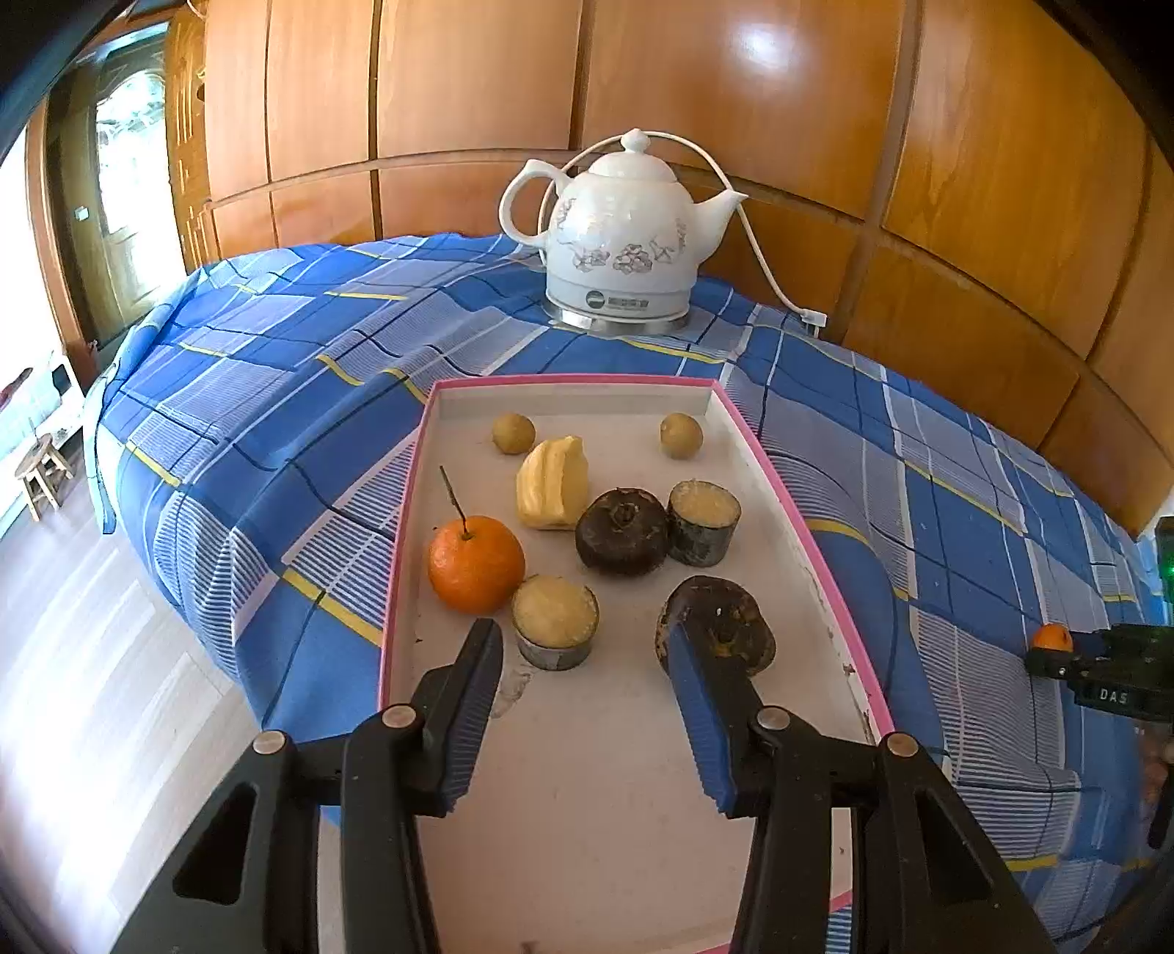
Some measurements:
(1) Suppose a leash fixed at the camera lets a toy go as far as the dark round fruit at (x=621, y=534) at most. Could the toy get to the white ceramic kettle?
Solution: No.
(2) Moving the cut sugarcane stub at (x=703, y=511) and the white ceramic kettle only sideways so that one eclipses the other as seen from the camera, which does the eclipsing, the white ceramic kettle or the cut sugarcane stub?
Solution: The cut sugarcane stub.
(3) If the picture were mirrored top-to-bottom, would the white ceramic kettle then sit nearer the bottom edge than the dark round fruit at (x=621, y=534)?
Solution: Yes.
